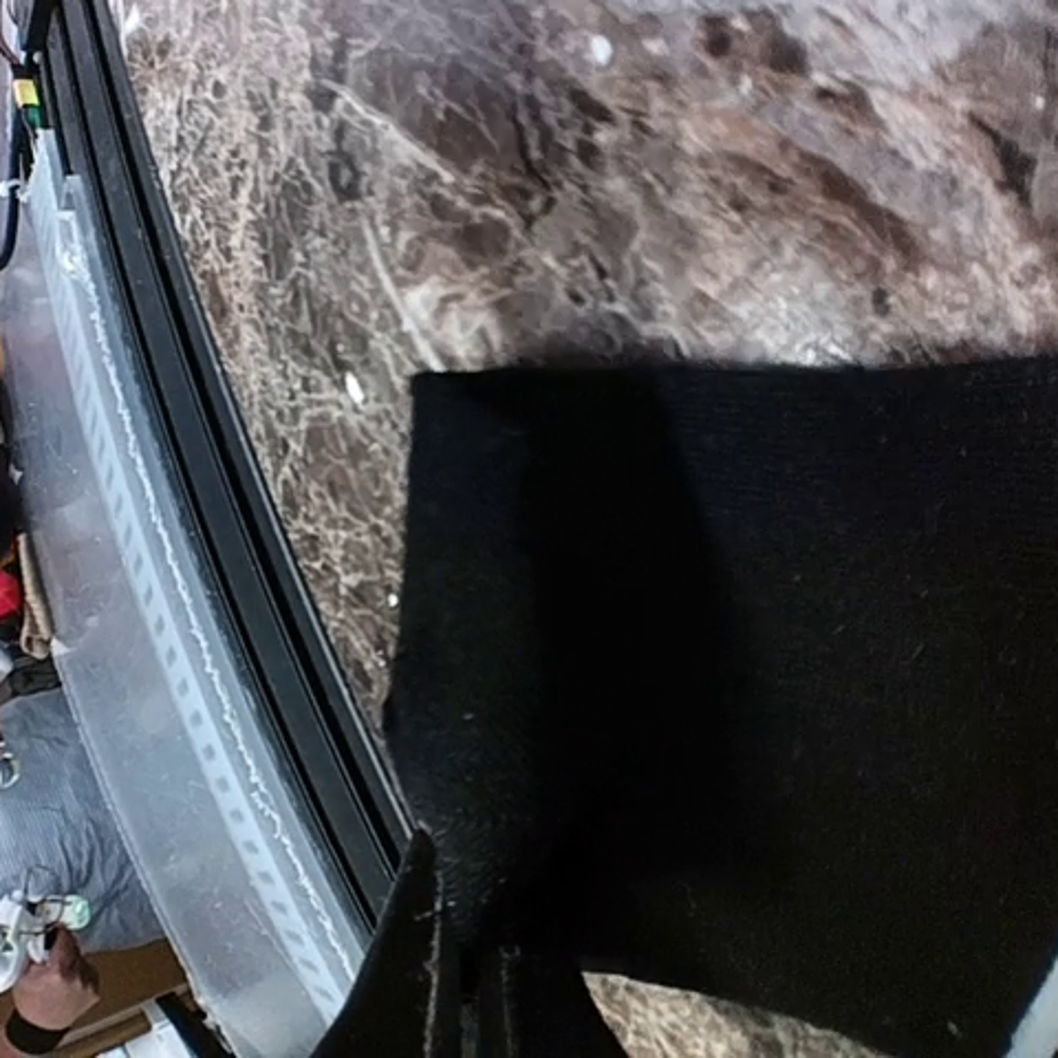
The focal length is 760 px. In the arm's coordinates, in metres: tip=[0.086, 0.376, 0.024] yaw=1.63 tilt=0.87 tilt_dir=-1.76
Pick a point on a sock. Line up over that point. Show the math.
Sock: pixel (787, 699)
Going straight down, the gripper lands at: (549, 861)
Gap right in the picture ≈ 0.032 m
Gap up in the picture ≈ 0.041 m
Picture right, in the arm's axes = (cos(yaw), sin(yaw)) = (cos(1.63), sin(1.63)) = (-0.059, 0.998)
Picture up, in the arm's axes = (-sin(yaw), cos(yaw)) = (-0.998, -0.059)
Move = gap right × picture right + gap up × picture up = 0.032 × (-0.059, 0.998) + 0.041 × (-0.998, -0.059) = (-0.043, 0.030) m
Goal = tip + move = (0.086, 0.376) + (-0.043, 0.030) = (0.043, 0.406) m
Distance to move = √((-0.043)² + 0.030²) = 0.052 m
Lined up already (within 0.02 m)? 0.052 ≥ 0.02, so no
